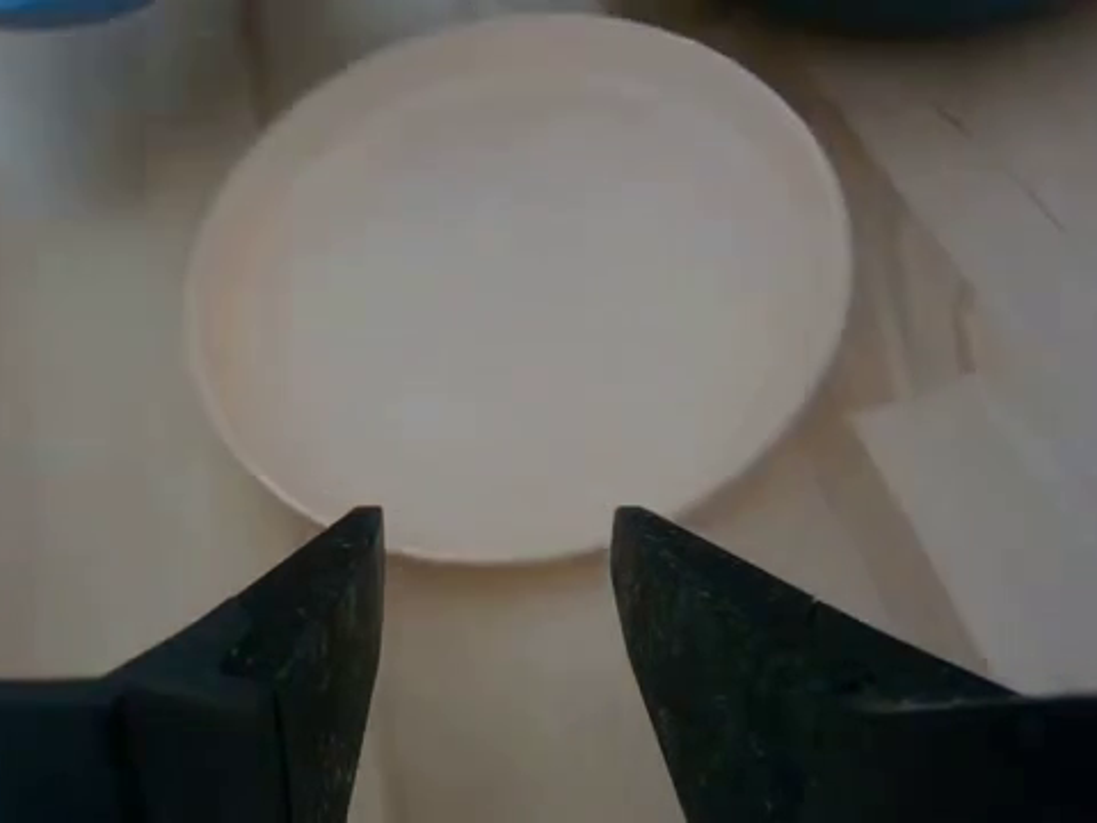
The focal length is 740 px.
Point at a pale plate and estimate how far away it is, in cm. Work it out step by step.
Location: (522, 261)
Endpoints: (194, 371), (844, 209)
Size in pixels = √((844 - 194)² + (371 - 209)²) = 670 px
Actual size ≈ 18.5 cm
Depth = focal length × actual size / size in pixels = 740 × 18.5 / 670 = 20.4 cm
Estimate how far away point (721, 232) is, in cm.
21.8
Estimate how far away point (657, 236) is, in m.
0.221
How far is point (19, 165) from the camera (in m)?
0.296
